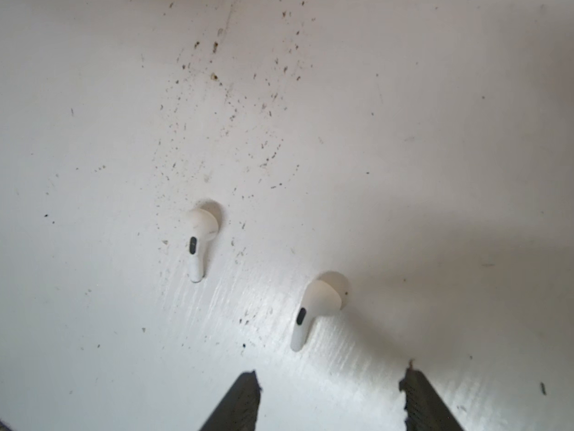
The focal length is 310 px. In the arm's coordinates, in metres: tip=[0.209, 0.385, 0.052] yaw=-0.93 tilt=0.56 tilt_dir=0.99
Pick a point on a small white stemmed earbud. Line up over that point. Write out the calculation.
Small white stemmed earbud: at (201, 224)
Going straight down, the gripper lands at: (347, 339)
Offset right in the image ≈ -0.065 m
Offset up in the image ≈ 0.048 m
Image right, in the arm's axes = (cos(yaw), sin(yaw)) = (cos(-0.93), sin(-0.93)) = (0.598, -0.802)
Image up, in the arm's axes = (-sin(yaw), cos(yaw)) = (0.802, 0.598)
Move = offset right × image right + offset up × image up = -0.065 × (0.598, -0.802) + 0.048 × (0.802, 0.598) = (0.000, 0.081) m
New position = tip + move = (0.209, 0.385) + (0.000, 0.081) = (0.209, 0.466) m
Distance to move = √(0.000² + 0.081²) = 0.081 m
Already lined up (within 0.02 m)? 0.081 ≥ 0.02, so no
